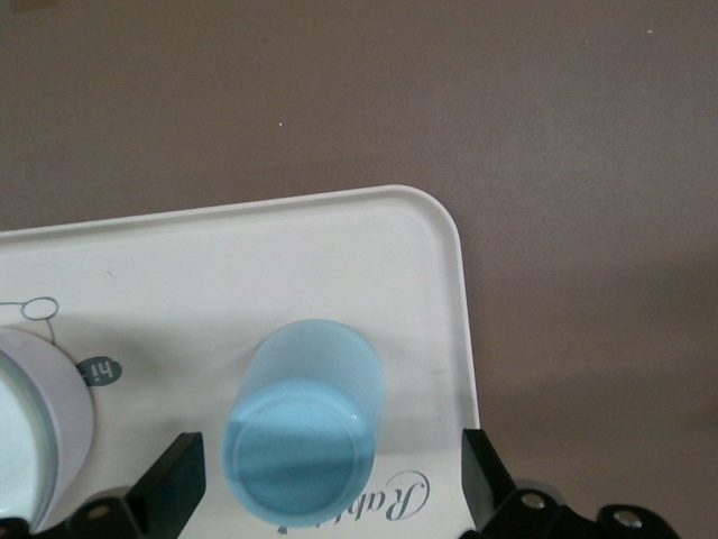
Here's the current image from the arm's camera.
Relative to my fingers, the light blue cup seen at (303, 423) is on my left.
From the lens, the light blue cup seen at (303, 423) is about 15 centimeters away.
Looking through the wrist camera, the vertical separation between the gripper's forward line and the light blue cup seen at (303, 423) is 1 centimeter up.
